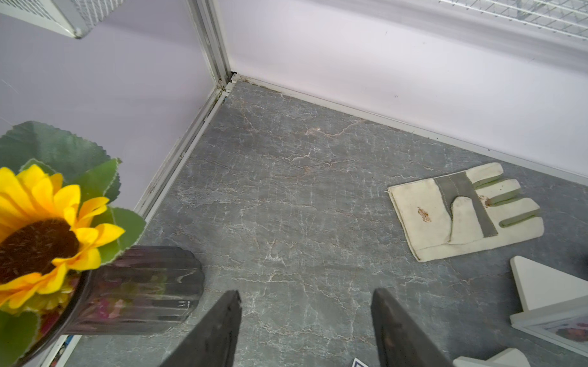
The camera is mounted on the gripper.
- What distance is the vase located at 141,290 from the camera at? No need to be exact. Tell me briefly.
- About 10 inches.
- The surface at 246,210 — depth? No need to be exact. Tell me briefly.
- Approximately 15 inches.
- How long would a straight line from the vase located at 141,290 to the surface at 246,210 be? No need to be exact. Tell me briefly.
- Somewhere around 7 inches.
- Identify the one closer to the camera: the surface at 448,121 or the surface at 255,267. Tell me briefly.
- The surface at 255,267.
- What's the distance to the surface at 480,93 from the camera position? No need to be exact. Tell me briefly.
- Its depth is about 15 inches.
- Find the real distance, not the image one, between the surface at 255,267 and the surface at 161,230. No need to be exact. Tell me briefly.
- Just about 7 inches.
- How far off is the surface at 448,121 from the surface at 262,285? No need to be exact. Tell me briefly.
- About 19 inches apart.
